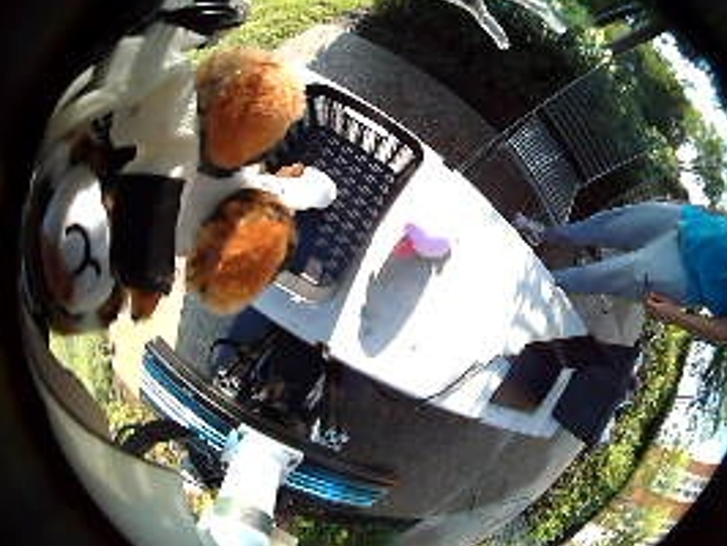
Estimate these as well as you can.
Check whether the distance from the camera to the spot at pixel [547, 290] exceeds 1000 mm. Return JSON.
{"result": false}

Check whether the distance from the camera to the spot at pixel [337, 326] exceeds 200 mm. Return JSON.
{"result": true}

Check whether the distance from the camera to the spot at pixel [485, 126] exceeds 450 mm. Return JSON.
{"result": true}

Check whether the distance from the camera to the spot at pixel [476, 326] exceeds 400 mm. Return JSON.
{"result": true}

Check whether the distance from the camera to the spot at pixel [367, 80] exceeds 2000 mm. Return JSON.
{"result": false}

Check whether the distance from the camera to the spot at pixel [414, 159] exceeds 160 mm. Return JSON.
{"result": true}

